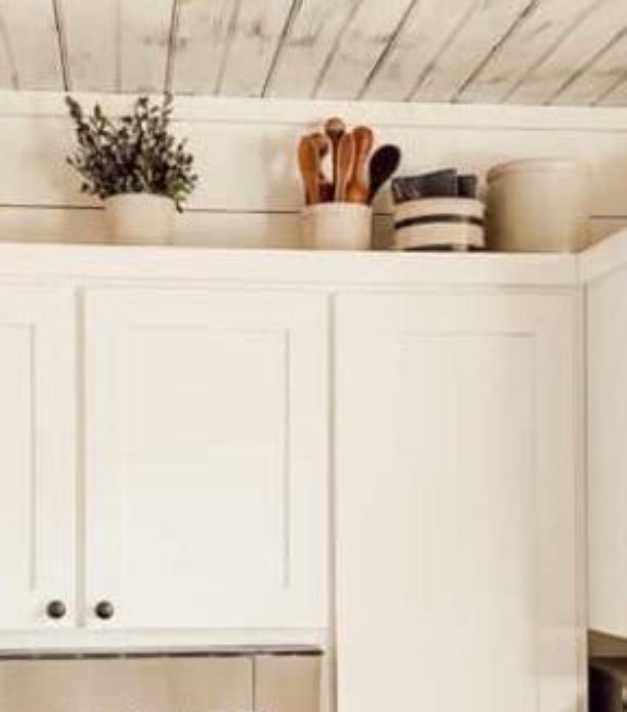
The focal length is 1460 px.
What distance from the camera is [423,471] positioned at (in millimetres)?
2168

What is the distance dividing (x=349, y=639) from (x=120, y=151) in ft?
2.72

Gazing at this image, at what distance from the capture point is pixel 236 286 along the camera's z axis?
2159 mm

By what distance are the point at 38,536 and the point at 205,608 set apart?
10.4 inches

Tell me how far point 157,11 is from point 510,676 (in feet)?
3.55

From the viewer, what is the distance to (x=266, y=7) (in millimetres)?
2020

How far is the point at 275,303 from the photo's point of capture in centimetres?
216

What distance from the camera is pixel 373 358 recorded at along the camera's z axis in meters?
2.17

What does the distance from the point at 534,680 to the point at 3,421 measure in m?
0.87

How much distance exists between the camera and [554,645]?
2.17m

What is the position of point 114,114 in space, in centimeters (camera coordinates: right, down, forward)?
(-33, -39, 241)

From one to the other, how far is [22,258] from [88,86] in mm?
395

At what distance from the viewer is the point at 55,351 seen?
2105 mm

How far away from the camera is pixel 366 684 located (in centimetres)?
212

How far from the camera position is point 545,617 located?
217cm

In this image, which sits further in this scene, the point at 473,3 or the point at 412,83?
the point at 412,83

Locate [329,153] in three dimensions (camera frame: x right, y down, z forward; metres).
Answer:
(0.03, -0.32, 2.35)

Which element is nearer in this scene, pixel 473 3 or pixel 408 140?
pixel 473 3

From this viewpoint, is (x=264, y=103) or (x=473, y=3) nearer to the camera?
(x=473, y=3)

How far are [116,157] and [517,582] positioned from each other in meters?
0.90

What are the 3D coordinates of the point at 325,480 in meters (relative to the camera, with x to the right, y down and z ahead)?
(0.02, 0.18, 2.15)
